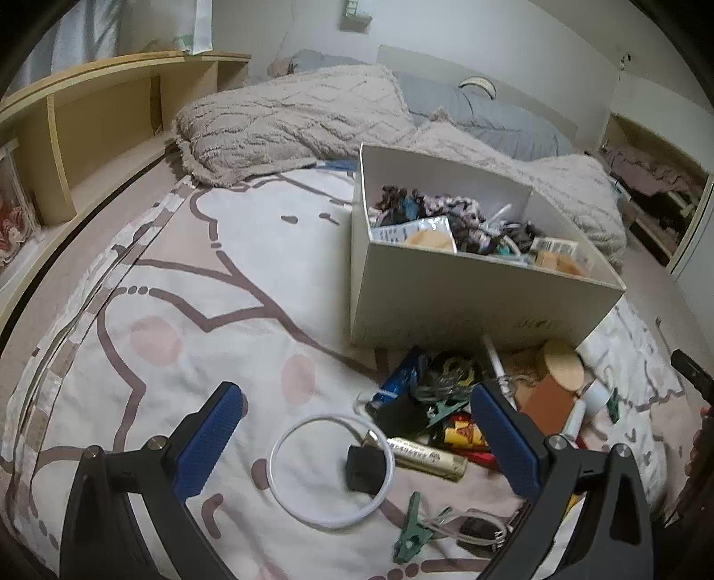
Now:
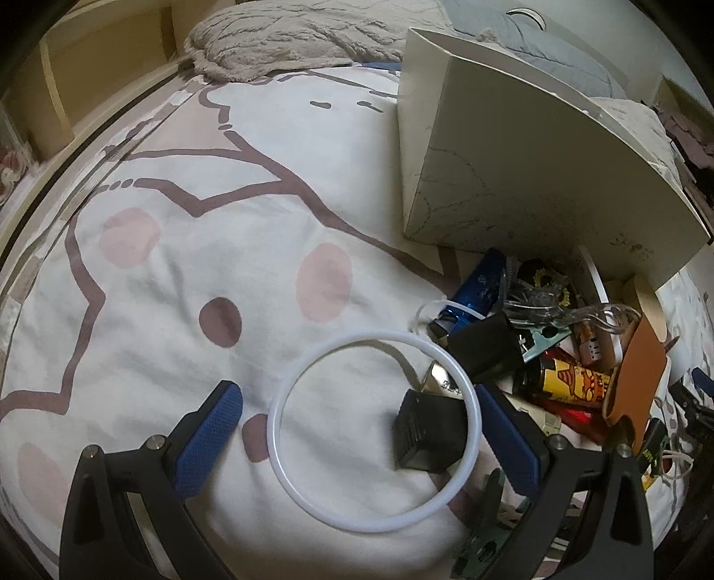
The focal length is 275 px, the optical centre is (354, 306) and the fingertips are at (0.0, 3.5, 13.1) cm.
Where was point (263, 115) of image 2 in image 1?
[245, 232]
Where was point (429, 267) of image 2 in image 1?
[367, 366]
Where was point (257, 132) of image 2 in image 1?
[242, 253]
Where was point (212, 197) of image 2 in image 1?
[216, 317]
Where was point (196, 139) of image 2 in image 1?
[193, 255]
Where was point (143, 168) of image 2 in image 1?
[154, 278]
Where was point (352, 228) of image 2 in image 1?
[314, 342]
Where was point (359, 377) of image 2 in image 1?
[322, 438]
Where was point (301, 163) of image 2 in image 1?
[276, 285]
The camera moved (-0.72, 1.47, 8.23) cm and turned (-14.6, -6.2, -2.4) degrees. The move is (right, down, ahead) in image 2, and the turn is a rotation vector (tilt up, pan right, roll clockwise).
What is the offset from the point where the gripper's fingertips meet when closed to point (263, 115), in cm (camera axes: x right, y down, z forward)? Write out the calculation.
In image 1: (245, 232)
Lens distortion: too large to triangulate
Depth by eye ~ 21.3 cm
Right of the camera ~ -8.9 cm
Down from the camera ~ -18.8 cm
Offset = (right, down, depth) - fingertips = (-8.9, -18.8, 21.3) - (0.0, 3.5, 13.1) = (-8.9, -22.3, 8.2) cm
Between the fingers? no
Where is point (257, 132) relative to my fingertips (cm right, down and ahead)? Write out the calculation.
In image 1: (242, 253)
Lens distortion: too large to triangulate
Depth by eye ~ 19.3 cm
Right of the camera ~ -8.4 cm
Down from the camera ~ -15.1 cm
Offset = (right, down, depth) - fingertips = (-8.4, -15.1, 19.3) - (0.0, 3.5, 13.1) = (-8.4, -18.6, 6.2) cm
Between the fingers? no
